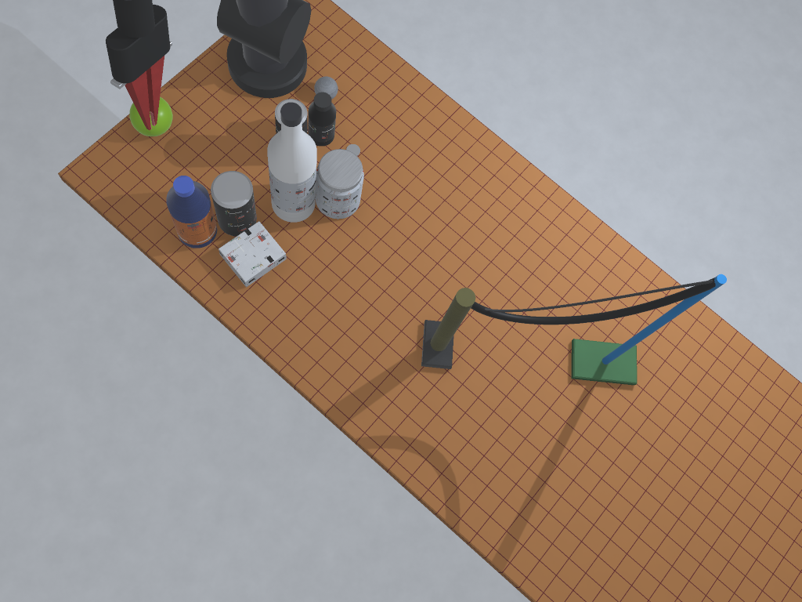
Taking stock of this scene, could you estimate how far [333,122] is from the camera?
1.429 m

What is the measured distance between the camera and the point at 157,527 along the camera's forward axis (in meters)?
1.944

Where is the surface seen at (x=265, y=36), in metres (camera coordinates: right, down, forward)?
(-0.223, -0.434, 1.357)

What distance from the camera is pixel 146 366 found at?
205.9 cm

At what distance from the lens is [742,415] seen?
1.419 m

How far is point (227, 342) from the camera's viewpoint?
2.101 m

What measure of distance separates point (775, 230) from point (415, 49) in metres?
1.170

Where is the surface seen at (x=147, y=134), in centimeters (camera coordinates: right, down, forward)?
(-43.6, -28.7, 142.4)

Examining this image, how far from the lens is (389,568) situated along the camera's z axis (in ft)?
6.477

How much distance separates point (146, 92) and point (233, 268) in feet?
1.159

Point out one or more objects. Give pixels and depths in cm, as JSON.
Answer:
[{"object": "box", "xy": [252, 254], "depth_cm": 138.0}]

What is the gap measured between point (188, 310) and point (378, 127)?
0.856 m

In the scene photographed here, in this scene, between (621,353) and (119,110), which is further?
(119,110)

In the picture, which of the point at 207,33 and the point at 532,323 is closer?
the point at 532,323

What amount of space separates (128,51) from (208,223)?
0.371m

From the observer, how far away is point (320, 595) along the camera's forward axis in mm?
1938

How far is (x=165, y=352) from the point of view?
6.810ft

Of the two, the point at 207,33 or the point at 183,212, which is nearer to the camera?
the point at 183,212
